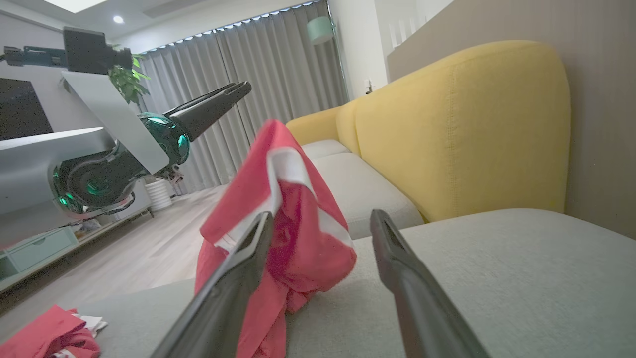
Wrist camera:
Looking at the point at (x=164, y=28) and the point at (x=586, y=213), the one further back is the point at (x=164, y=28).
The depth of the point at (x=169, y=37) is 3.17 meters.
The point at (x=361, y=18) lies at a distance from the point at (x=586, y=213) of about 2.00 meters.
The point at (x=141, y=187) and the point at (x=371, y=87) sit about 2.64 meters from each other.
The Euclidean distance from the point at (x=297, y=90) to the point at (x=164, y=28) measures 1.91 meters.
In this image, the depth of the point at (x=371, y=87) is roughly 2.16 meters.
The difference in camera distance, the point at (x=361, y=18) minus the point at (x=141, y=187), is -0.80 meters.
